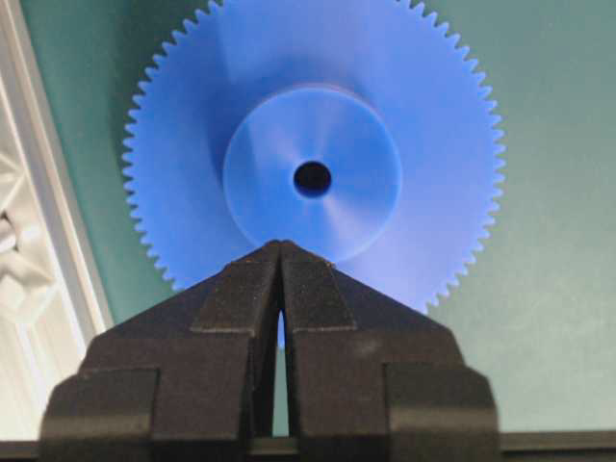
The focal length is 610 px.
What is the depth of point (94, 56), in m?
0.22
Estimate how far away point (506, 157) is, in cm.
22.1
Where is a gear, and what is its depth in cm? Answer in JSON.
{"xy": [318, 154], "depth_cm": 19.9}
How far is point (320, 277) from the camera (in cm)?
12.7
